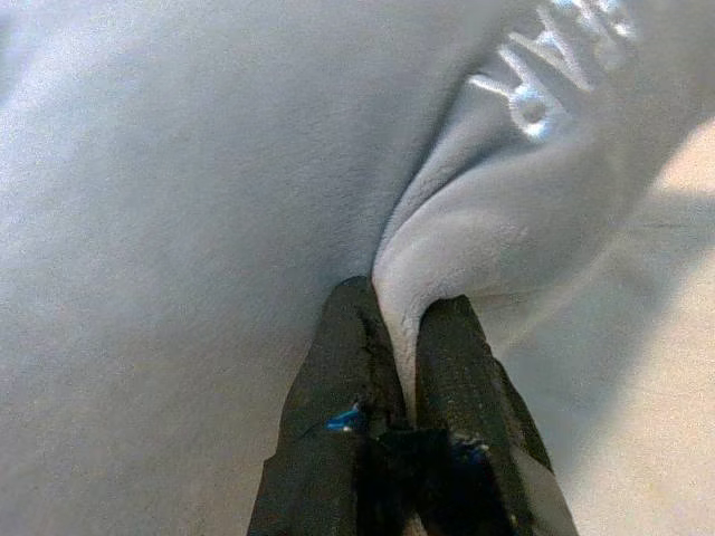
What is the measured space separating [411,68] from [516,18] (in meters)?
0.029

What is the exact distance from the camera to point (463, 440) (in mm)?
60

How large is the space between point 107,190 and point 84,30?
0.143ft

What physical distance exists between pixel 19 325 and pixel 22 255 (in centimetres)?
1.5

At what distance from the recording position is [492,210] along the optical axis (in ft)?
0.289

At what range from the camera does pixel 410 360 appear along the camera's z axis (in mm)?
72

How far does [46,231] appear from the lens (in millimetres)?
95

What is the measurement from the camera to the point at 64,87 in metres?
0.106

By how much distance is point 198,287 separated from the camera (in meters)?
0.092

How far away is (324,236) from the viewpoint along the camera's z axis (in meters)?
0.097

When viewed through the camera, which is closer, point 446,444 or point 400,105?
point 446,444

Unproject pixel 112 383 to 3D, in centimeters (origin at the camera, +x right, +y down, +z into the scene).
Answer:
(-4.8, 2.3, 8.9)

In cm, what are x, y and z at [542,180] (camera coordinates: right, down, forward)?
(3.9, -1.8, 9.5)

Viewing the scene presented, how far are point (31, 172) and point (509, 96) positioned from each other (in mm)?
107

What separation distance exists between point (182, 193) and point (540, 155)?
0.077 metres

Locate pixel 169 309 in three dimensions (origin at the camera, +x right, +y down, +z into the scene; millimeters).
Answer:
(-38, 9, 91)

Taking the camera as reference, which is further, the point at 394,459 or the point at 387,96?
the point at 387,96

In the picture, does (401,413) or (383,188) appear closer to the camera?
(401,413)

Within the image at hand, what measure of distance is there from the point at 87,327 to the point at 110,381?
0.012 m

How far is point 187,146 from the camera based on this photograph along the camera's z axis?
98 millimetres

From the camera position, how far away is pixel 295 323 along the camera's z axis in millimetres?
94
